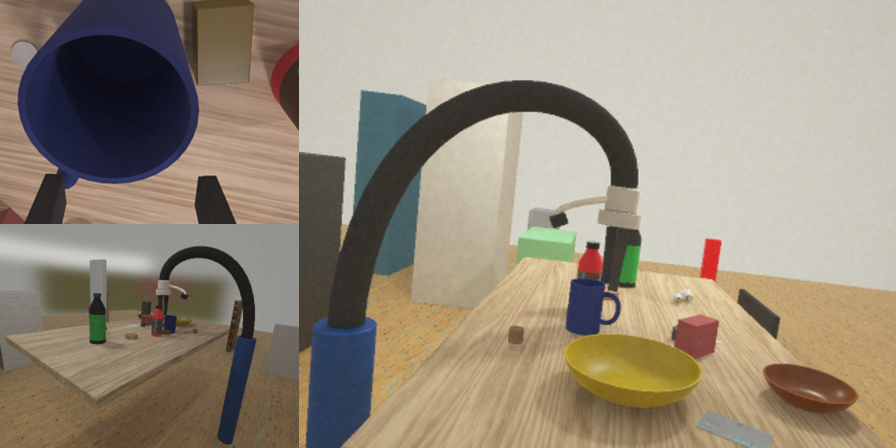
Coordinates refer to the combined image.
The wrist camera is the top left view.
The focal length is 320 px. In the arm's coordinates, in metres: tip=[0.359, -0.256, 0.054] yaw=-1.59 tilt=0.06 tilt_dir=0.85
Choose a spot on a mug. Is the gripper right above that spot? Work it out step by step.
Mug: pixel (111, 89)
Spot straight below the gripper: (136, 97)
Gap right in the picture ≈ -0.015 m
Gap up in the picture ≈ 0.015 m
Picture right, in the arm's axes = (cos(yaw), sin(yaw)) = (cos(-1.59), sin(-1.59)) = (-0.019, -1.000)
Picture up, in the arm's axes = (-sin(yaw), cos(yaw)) = (1.000, -0.019)
Move = gap right × picture right + gap up × picture up = -0.015 × (-0.019, -1.000) + 0.015 × (1.000, -0.019) = (0.015, 0.015) m
Goal = tip + move = (0.359, -0.256) + (0.015, 0.015) = (0.374, -0.241) m
Distance to move = √(0.015² + 0.015²) = 0.021 m
Lined up (within 0.02 m)? 0.021 ≥ 0.02, so no
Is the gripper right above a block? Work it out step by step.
Block: pixel (222, 40)
Spot straight below the gripper: (136, 97)
Gap right in the picture ≈ 0.048 m
Gap up in the picture ≈ 0.049 m
Picture right, in the arm's axes = (cos(yaw), sin(yaw)) = (cos(-1.59), sin(-1.59)) = (-0.019, -1.000)
Picture up, in the arm's axes = (-sin(yaw), cos(yaw)) = (1.000, -0.019)
Move = gap right × picture right + gap up × picture up = 0.048 × (-0.019, -1.000) + 0.049 × (1.000, -0.019) = (0.048, -0.049) m
Goal = tip + move = (0.359, -0.256) + (0.048, -0.049) = (0.407, -0.305) m
Distance to move = √(0.048² + (-0.049)²) = 0.069 m
Lined up (within 0.02 m)? 0.069 ≥ 0.02, so no
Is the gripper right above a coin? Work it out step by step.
Coin: pixel (23, 52)
Spot straight below the gripper: (136, 97)
Gap right in the picture ≈ -0.075 m
Gap up in the picture ≈ 0.033 m
Picture right, in the arm's axes = (cos(yaw), sin(yaw)) = (cos(-1.59), sin(-1.59)) = (-0.019, -1.000)
Picture up, in the arm's axes = (-sin(yaw), cos(yaw)) = (1.000, -0.019)
Move = gap right × picture right + gap up × picture up = -0.075 × (-0.019, -1.000) + 0.033 × (1.000, -0.019) = (0.034, 0.074) m
Goal = tip + move = (0.359, -0.256) + (0.034, 0.074) = (0.393, -0.182) m
Distance to move = √(0.034² + 0.074²) = 0.081 m
Lined up (within 0.02 m)? 0.081 ≥ 0.02, so no
